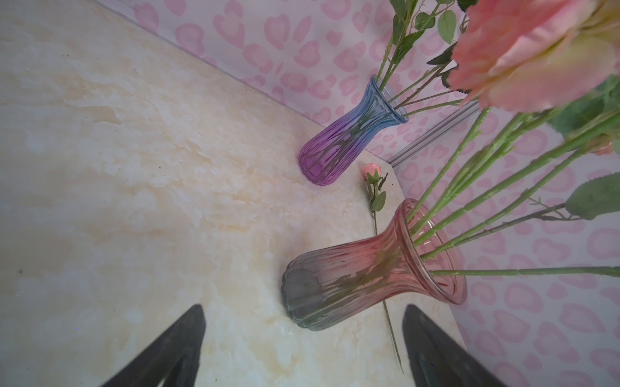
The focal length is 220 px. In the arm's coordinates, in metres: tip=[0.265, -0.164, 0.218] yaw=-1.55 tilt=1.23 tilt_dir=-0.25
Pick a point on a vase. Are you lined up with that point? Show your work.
Vase: at (336, 280)
Spot straight below the gripper: (174, 354)
Gap right in the picture: about 0.135 m
Gap up in the picture: about 0.068 m
Picture right, in the arm's axes = (cos(yaw), sin(yaw)) = (cos(-1.55), sin(-1.55)) = (0.021, -1.000)
Picture up, in the arm's axes = (-sin(yaw), cos(yaw)) = (1.000, 0.021)
Move = gap right * picture right + gap up * picture up = 0.135 * (0.021, -1.000) + 0.068 * (1.000, 0.021) = (0.071, -0.134) m
Target = tip + move = (0.265, -0.164) + (0.071, -0.134) = (0.336, -0.298) m
Length of the move = sqrt(0.071^2 + (-0.134)^2) = 0.152 m
Lined up (within 0.02 m)? 0.152 >= 0.02, so no
